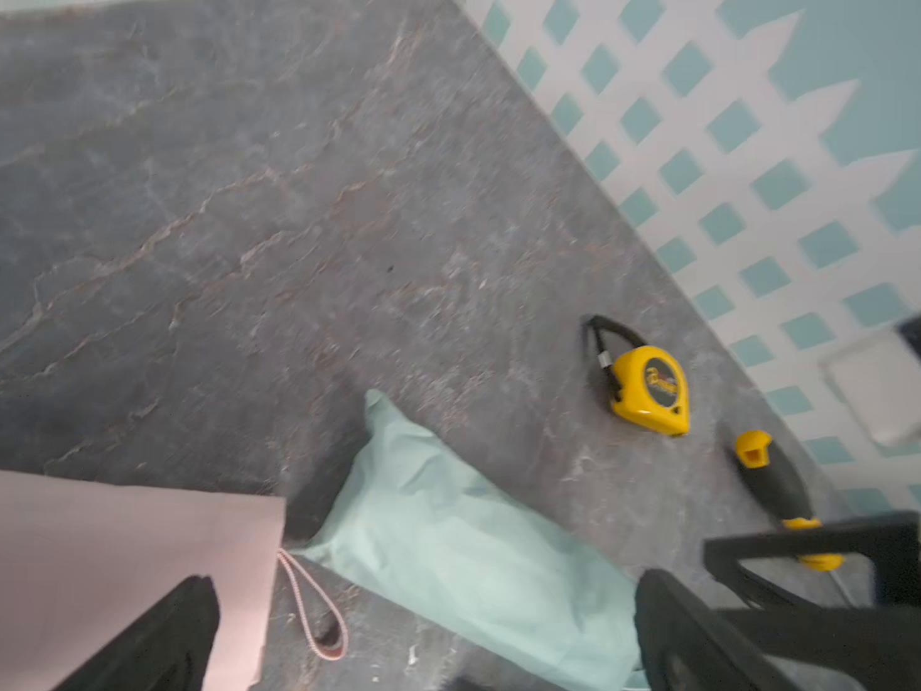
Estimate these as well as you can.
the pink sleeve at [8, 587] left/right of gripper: left
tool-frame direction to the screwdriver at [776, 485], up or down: down
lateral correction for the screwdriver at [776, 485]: right
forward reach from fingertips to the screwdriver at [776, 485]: 18.8 cm
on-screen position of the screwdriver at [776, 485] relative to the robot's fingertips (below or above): above
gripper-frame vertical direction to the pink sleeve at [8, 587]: down
